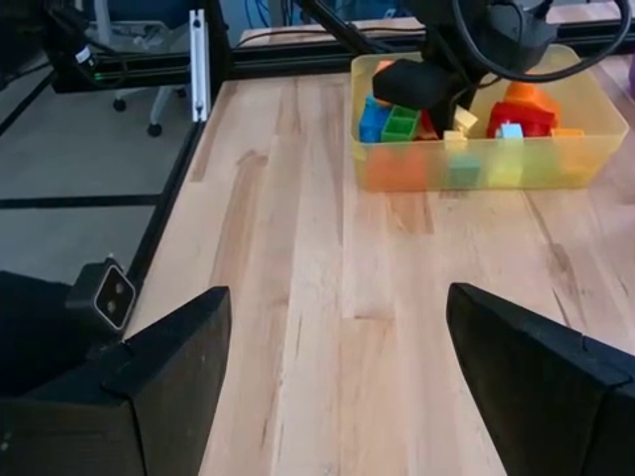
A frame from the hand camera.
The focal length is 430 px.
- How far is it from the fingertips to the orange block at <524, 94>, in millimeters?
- about 449 millimeters
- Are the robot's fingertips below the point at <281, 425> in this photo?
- no
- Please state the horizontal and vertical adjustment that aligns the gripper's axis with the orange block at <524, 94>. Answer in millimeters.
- 221 millimeters to the right, 35 millimeters up
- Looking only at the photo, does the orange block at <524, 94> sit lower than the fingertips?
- no
